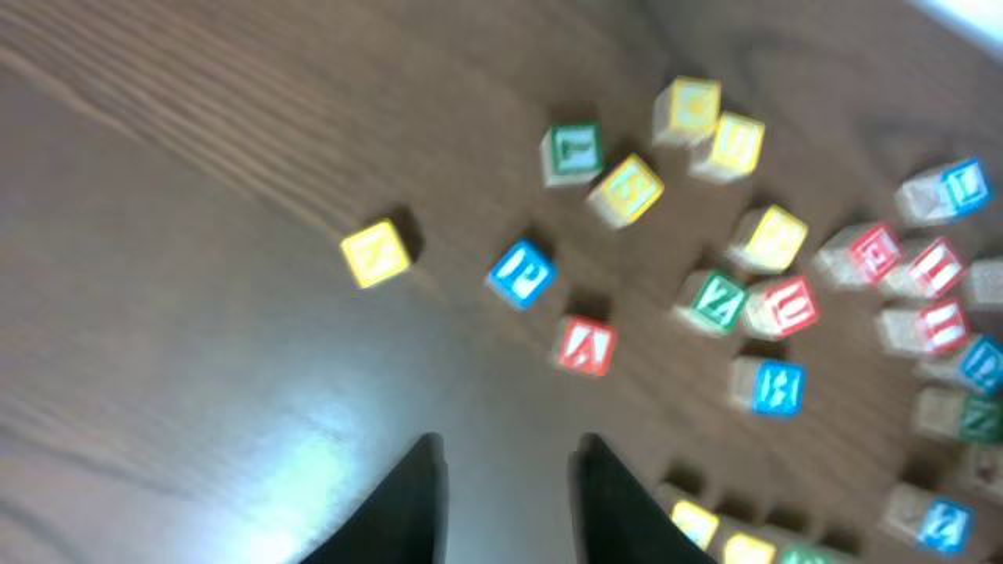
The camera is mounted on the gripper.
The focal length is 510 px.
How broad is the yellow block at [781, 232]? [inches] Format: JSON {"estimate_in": 1.2}
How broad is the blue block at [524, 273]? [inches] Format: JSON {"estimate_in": 1.4}
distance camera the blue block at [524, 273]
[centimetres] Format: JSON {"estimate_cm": 30.4}
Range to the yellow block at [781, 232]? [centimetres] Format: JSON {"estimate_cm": 31.8}
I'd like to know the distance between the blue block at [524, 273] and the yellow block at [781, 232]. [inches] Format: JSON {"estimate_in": 6.5}
